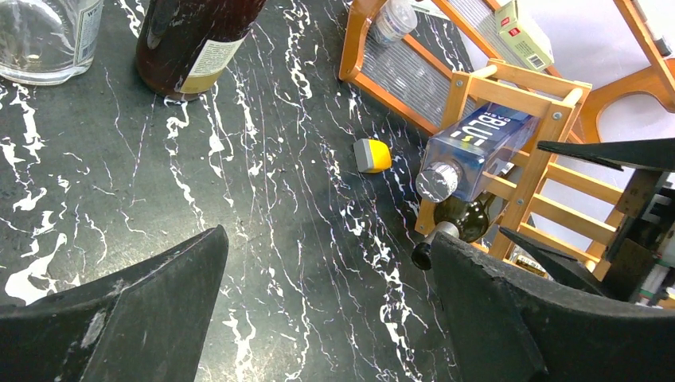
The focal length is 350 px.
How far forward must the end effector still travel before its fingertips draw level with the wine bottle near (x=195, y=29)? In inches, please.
7.0 inches

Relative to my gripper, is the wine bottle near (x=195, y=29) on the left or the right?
left

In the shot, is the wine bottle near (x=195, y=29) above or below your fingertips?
above

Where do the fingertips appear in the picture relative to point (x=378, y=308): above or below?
above

